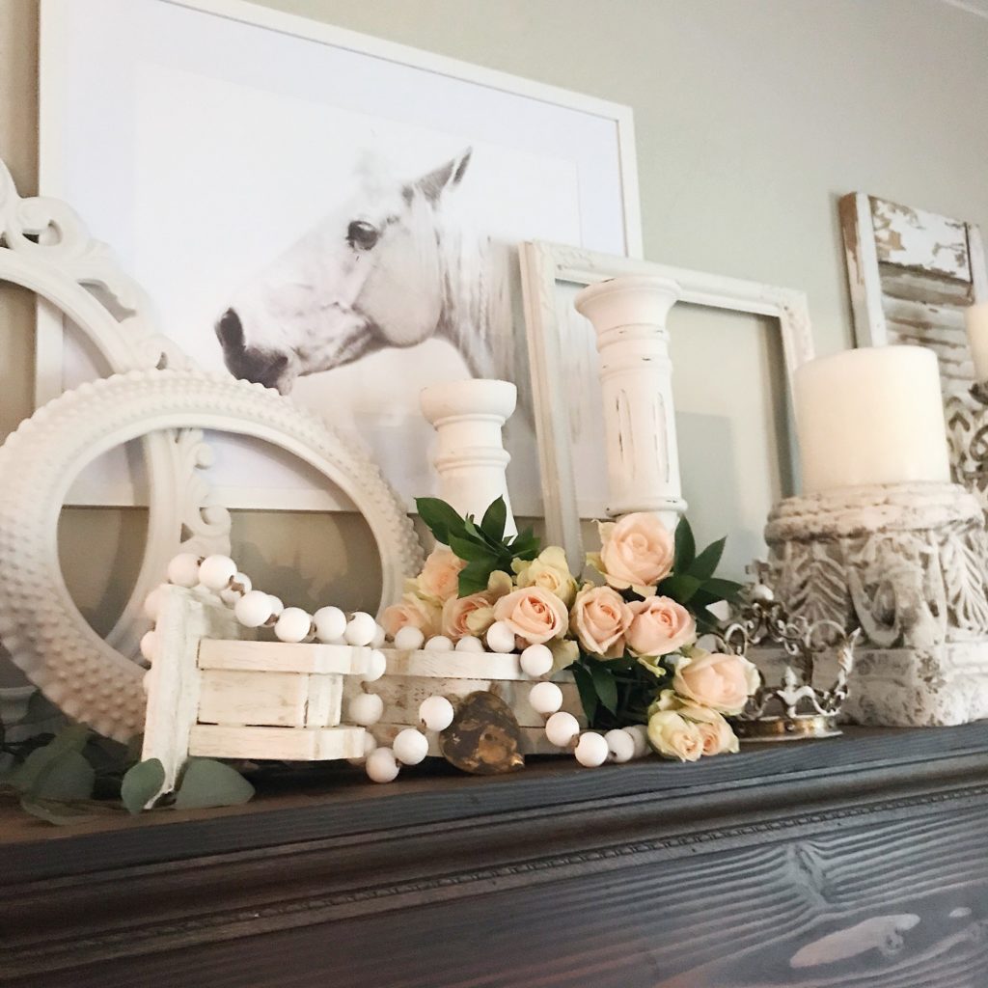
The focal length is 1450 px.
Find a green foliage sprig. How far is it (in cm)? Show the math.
Position in the image: (478, 540)
Endpoints: (415, 506), (531, 560)
Size in the image = √((531 − 415)² + (560 − 506)²) = 128 px
Physical size ≈ 11.1 cm
Distance from the camera = focal length × physical size ÷ size in the image = 1450 × 11.1 ÷ 128 = 125.7 cm
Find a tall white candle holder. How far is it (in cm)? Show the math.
Position in the image: (636, 393)
Endpoints: (626, 278), (648, 508)
Size in the image = √((648 − 626)² + (508 − 278)²) = 231 px
Physical size ≈ 22.9 cm
Distance from the camera = focal length × physical size ÷ size in the image = 1450 × 22.9 ÷ 231 = 143.7 cm
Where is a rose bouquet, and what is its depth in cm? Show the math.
Position in the image: (588, 619)
Endpoints: (427, 561), (756, 685)
Size in the image = √((756 − 427)² + (685 − 561)²) = 352 px
Physical size ≈ 29.6 cm
Distance from the camera = focal length × physical size ÷ size in the image = 1450 × 29.6 ÷ 352 = 121.9 cm
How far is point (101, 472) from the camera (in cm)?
134.9
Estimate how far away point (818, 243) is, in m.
1.890
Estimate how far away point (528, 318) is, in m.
1.581
